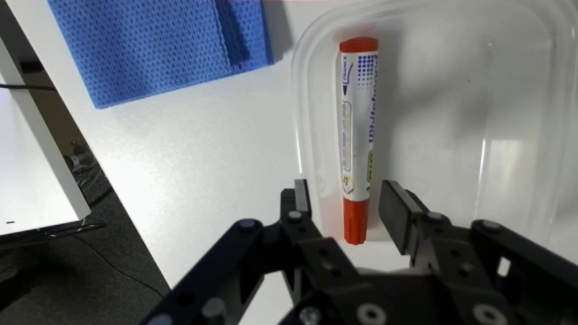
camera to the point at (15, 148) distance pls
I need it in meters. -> Depth: 0.461 m.
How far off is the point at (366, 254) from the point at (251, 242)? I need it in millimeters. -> About 168 mm, straight-line.
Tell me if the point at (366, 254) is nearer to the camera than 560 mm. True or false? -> True
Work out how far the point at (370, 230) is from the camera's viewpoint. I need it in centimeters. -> Maybe 24.5 cm.
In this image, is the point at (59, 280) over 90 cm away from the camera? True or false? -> True
